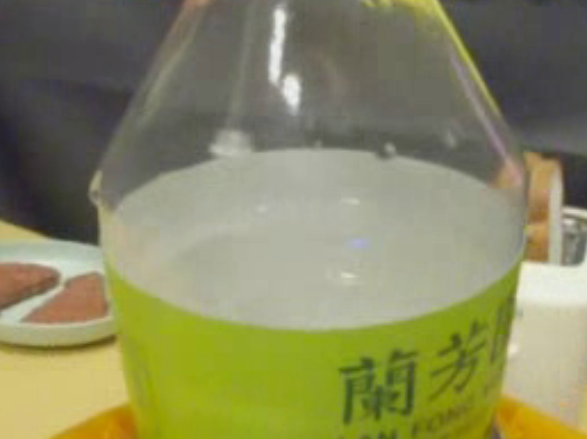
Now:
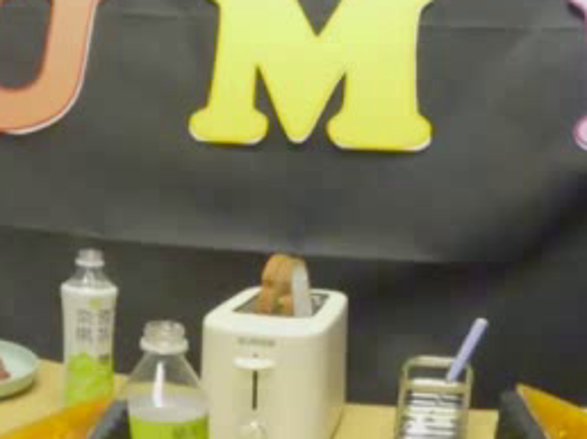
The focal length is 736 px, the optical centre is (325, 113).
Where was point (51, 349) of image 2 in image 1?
hidden
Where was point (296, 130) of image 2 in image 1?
out of view
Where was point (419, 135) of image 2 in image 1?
out of view
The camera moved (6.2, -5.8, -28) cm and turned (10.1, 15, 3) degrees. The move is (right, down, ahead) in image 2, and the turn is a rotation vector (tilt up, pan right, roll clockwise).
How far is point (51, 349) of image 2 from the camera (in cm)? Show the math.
In image 1: hidden, so can't triangulate
Depth by eye ≈ 94.4 cm
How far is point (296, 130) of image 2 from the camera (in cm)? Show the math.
In image 1: out of view, so can't triangulate
Depth by eye ≈ 99.3 cm
